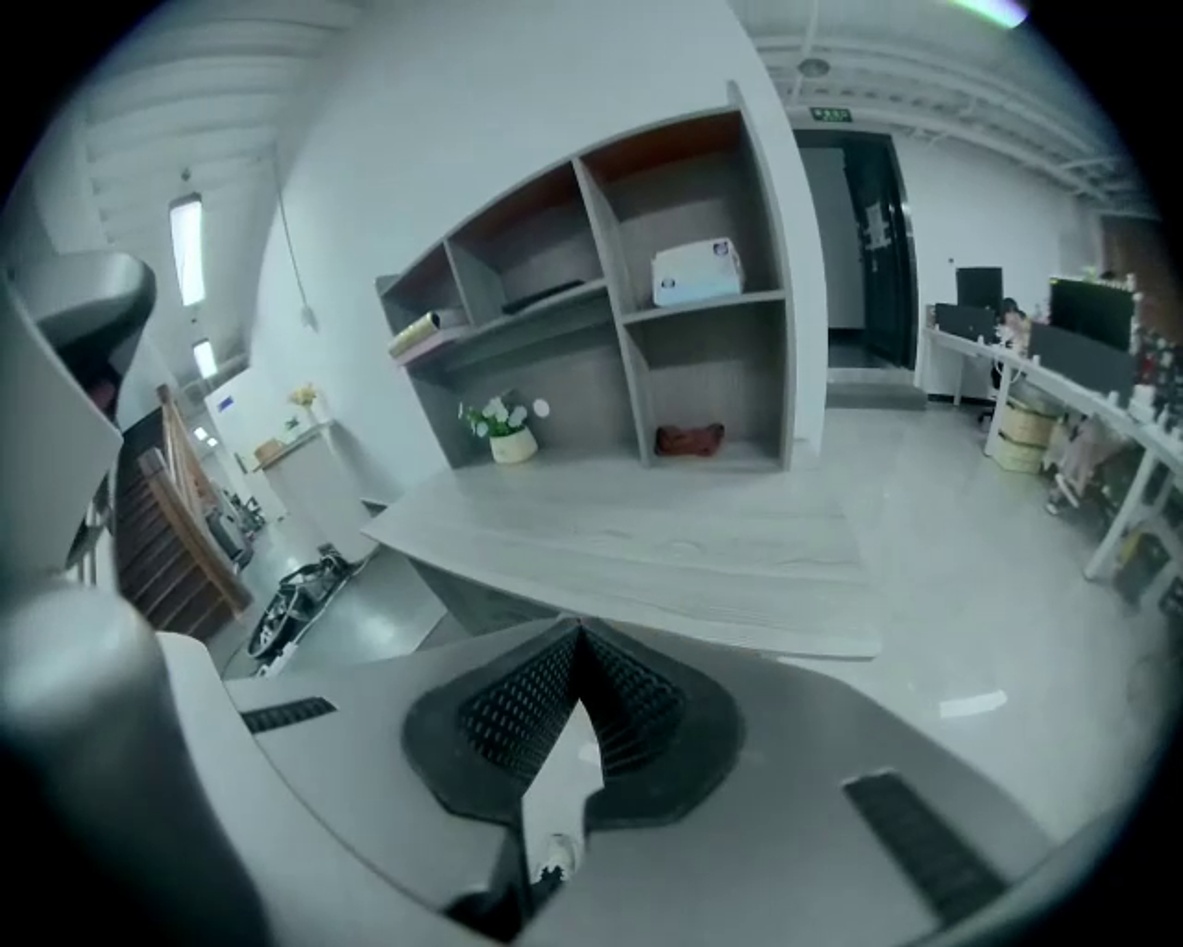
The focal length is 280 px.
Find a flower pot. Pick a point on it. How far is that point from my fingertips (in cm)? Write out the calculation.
Where the fingertips would meet: at (571, 608), depth: about 10.7 cm
Flower pot: at (514, 448), depth: about 70.3 cm
Ahead = object depth - fingertip depth = 70.3 - 10.7 = 59.6 cm
Right of the fingertips: about -18.3 cm
Down from the fingertips: about -12.8 cm
Total distance = sqrt(ahead^2 + right^2 + down^2) = sqrt(59.6^2 + (-18.3)^2 + (-12.8)^2) = 63.6 cm
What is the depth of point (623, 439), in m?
0.650
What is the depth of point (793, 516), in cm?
32.1
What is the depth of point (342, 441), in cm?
142.8
